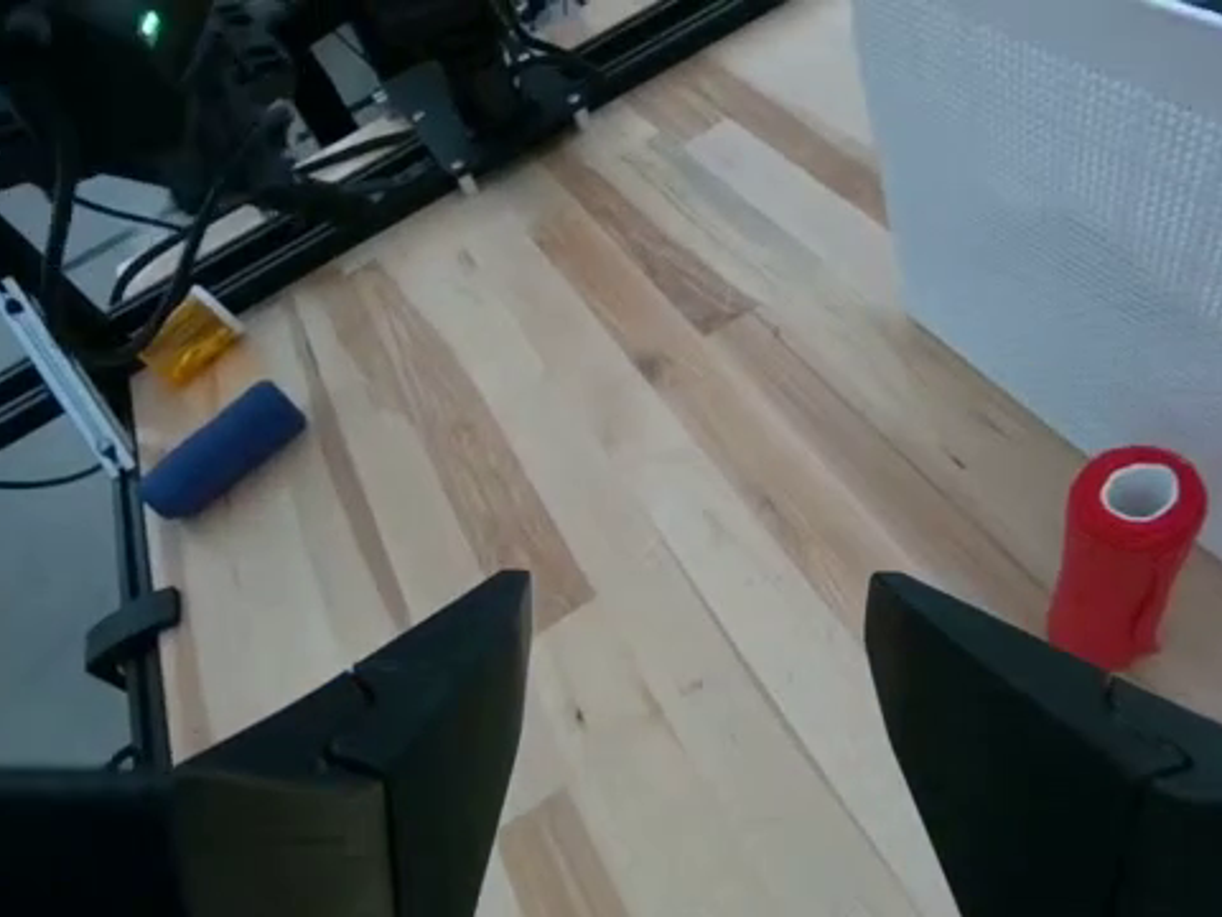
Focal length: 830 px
[INFO] the dark blue bandage roll located at (255, 424) length: 11 centimetres
[INFO] the dark blue bandage roll located at (255, 424) grip opening: 4 centimetres
[INFO] camera-to-dark blue bandage roll located at (255, 424) distance: 53 centimetres
